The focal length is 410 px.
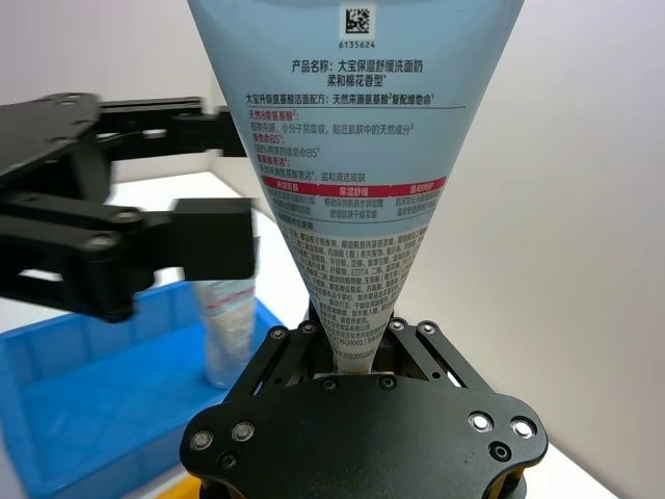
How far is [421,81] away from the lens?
8.3 cm

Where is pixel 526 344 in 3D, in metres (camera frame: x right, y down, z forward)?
(0.213, 0.107, 0.451)

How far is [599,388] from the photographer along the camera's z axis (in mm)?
401

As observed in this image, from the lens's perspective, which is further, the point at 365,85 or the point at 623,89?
the point at 623,89

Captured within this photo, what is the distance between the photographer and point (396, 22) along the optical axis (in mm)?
78

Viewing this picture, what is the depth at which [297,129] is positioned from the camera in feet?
0.291

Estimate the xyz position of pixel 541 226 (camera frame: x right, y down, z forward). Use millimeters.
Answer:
(204, -22, 398)

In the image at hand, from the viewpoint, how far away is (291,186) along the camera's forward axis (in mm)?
98

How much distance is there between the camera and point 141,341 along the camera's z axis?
1.554 ft

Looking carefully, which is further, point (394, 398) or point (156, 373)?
point (156, 373)

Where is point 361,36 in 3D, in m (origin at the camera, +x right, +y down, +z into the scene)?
(0.005, -0.041, 0.079)

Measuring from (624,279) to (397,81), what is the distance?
36.8 centimetres

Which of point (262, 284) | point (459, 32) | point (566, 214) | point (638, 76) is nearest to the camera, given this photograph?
point (459, 32)

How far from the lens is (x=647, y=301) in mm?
345

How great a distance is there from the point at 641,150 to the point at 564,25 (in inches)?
4.70

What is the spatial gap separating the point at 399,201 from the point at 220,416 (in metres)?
0.076

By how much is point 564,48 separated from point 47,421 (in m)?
0.574

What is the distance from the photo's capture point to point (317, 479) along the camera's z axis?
0.097 meters

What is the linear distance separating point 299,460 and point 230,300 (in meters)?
0.289

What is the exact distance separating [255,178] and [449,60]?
74.8 cm

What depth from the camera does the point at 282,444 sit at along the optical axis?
10.5 cm

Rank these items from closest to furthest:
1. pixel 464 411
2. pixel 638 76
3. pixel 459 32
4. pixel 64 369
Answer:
pixel 459 32 → pixel 464 411 → pixel 638 76 → pixel 64 369

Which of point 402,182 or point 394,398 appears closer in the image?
point 402,182
